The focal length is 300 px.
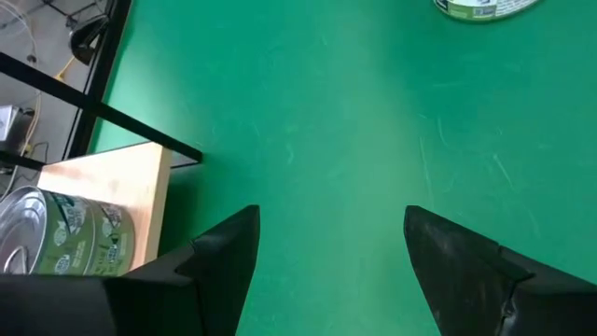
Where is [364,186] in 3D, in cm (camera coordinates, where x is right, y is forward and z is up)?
(4.5, 21.5, -1.1)

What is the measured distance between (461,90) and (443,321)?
172 millimetres

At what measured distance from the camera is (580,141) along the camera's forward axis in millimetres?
169

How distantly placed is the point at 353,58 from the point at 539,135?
0.144 meters

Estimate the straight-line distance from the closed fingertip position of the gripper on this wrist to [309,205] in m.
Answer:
0.120

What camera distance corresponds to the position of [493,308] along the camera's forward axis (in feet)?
0.208

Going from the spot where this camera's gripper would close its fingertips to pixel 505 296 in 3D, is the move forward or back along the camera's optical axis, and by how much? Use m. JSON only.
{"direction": "back", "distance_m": 0.049}

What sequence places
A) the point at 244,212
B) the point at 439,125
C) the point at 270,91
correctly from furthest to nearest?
the point at 270,91
the point at 439,125
the point at 244,212

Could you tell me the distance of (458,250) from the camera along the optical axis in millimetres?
75

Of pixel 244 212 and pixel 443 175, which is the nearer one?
pixel 244 212

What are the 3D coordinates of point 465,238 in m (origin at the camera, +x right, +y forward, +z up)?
(0.043, 0.080, -0.018)

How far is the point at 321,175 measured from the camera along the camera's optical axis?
0.232 m

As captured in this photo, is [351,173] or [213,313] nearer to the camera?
[213,313]

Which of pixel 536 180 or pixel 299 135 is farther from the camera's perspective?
pixel 299 135

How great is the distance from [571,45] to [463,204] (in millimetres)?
120

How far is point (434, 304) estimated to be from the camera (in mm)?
87

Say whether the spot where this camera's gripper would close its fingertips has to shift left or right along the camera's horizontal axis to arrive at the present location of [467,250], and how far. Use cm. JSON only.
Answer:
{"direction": "right", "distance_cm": 3.0}

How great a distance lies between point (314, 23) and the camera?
0.283 metres

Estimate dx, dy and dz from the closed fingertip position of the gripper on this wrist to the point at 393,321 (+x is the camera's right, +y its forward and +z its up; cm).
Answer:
(4.6, 7.3, -7.2)

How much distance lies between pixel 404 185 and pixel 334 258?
0.069 m

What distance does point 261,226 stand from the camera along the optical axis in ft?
0.793

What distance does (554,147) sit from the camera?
17.3 centimetres

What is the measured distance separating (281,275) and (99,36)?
440mm

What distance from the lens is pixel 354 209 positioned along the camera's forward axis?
213 mm

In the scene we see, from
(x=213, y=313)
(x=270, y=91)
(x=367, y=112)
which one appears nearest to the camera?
(x=213, y=313)

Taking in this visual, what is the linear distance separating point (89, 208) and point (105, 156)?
3.47 inches

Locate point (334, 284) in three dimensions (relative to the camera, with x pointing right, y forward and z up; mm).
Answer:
(22, 204, -76)
